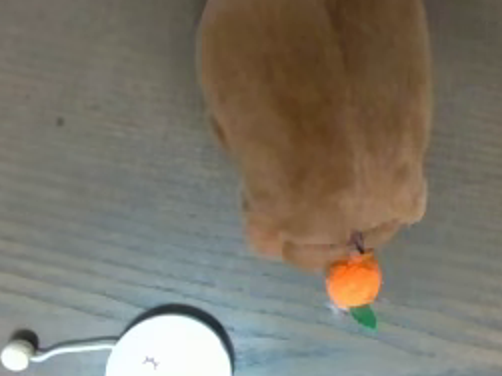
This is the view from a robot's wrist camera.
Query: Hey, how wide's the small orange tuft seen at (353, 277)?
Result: Around 20 mm.
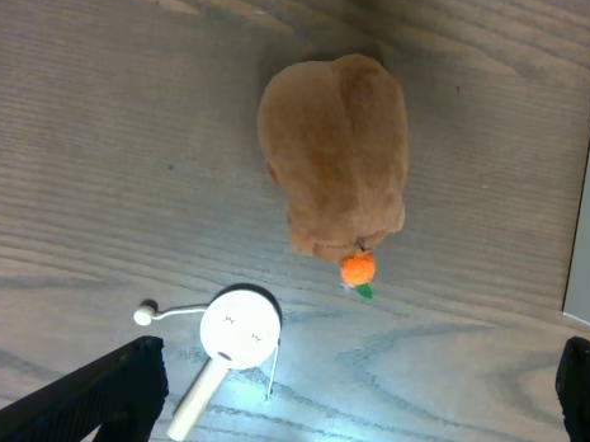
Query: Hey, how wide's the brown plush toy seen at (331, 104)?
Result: Around 75 mm.
